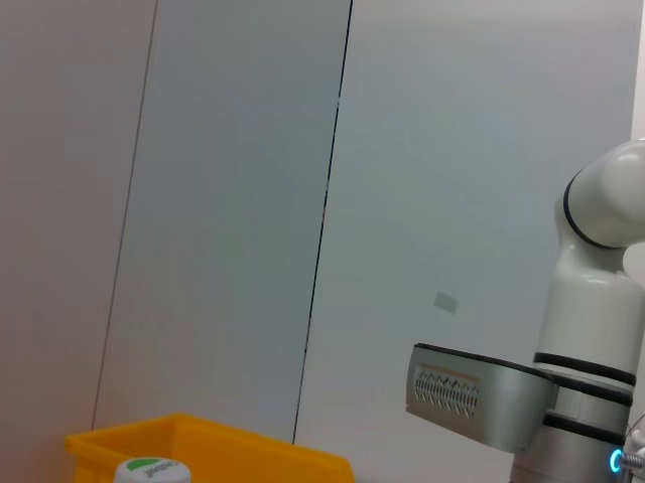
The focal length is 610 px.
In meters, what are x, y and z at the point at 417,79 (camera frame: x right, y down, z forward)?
(0.146, -0.238, 0.889)

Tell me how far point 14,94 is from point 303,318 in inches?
21.20

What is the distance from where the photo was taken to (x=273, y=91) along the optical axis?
76.6cm

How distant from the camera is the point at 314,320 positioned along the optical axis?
911 millimetres

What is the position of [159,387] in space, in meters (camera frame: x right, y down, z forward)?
(-0.157, 0.145, 0.621)

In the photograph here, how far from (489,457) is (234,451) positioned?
0.395 m

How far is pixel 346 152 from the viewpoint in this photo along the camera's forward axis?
36.18 inches

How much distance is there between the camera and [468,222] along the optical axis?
33.24 inches

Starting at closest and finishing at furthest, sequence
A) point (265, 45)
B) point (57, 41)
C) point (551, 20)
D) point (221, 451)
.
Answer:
point (57, 41) → point (221, 451) → point (265, 45) → point (551, 20)

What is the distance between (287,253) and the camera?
0.835 meters

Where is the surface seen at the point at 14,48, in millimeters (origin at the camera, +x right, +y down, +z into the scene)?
(-216, -141, 445)

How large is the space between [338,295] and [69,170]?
485 millimetres

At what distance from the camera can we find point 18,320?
1.530 feet

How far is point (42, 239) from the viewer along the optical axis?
0.480 m

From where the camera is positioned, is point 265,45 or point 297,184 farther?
point 297,184

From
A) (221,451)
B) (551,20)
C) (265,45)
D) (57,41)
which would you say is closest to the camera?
(57,41)

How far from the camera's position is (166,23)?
0.586m

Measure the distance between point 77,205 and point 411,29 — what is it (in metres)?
0.589

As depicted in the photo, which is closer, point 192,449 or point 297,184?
point 192,449

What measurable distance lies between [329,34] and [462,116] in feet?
0.736

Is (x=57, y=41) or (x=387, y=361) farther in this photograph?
(x=387, y=361)

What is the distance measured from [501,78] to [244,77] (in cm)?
36.5

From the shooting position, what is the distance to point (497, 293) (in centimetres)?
82.2
